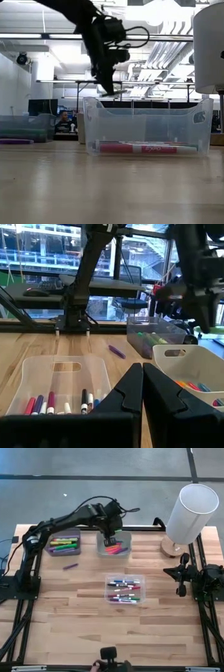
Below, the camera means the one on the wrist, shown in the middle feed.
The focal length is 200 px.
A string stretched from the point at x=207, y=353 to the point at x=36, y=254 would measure 3549 millimeters.
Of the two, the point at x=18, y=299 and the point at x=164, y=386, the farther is the point at x=18, y=299.
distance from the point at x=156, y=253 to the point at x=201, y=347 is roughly 3434 millimeters
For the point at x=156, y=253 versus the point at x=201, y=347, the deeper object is the point at x=156, y=253.
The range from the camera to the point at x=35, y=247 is 3346 millimeters.
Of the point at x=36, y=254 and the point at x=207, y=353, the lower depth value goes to the point at x=207, y=353.
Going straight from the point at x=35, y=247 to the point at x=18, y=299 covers 2791 millimeters.
